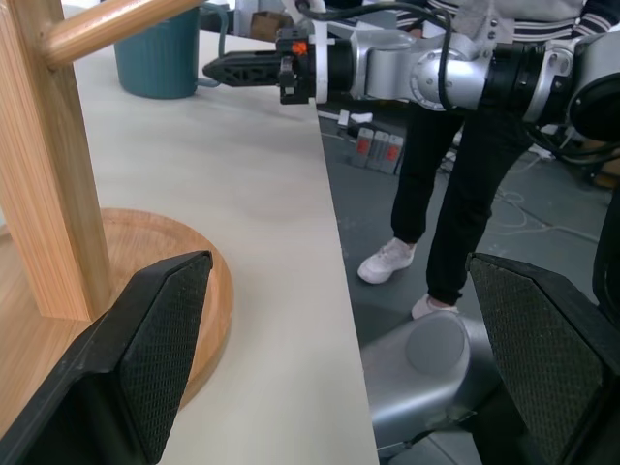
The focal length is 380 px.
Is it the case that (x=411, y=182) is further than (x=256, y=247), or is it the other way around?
(x=411, y=182)

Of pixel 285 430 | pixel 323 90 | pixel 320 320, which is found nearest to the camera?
pixel 285 430

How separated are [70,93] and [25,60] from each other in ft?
0.063

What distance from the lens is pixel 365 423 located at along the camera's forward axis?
0.524 ft

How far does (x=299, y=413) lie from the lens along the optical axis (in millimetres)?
159

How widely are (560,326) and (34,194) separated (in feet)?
0.476

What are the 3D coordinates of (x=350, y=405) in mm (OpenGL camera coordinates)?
(18, -75, -165)

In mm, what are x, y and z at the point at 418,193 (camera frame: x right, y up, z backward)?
(343, 127, -1214)

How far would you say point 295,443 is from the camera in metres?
0.149

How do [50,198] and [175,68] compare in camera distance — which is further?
[175,68]

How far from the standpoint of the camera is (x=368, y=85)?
13.93 inches

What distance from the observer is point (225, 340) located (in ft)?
0.572

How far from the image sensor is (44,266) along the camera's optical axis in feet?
0.458

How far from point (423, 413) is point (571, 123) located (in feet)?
0.885

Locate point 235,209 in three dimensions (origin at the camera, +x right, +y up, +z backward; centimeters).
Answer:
(-5.1, 1.6, -26.6)

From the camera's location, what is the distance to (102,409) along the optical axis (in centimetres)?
5.7

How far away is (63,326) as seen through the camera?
0.154 m

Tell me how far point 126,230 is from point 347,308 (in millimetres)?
128

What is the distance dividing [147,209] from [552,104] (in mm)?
317

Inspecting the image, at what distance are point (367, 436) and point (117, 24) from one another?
166 mm

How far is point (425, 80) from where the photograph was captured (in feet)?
1.086

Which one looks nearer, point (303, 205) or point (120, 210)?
point (120, 210)

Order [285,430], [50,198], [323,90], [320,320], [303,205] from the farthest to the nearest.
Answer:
[323,90], [303,205], [320,320], [285,430], [50,198]
